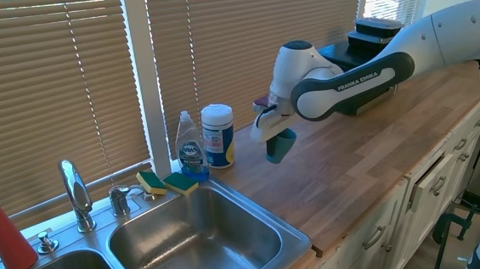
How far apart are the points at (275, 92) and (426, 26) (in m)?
0.348
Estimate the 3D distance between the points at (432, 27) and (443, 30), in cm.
2.1
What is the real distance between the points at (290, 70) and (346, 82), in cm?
15.3
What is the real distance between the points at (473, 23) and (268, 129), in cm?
47.6
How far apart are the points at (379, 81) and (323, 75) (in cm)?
12.8
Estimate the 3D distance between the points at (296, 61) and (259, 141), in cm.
22.1
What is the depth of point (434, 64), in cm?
66.1
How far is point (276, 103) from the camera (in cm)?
86.2
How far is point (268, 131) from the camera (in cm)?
89.2
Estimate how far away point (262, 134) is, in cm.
87.2
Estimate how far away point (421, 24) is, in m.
0.657
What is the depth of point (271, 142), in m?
0.968
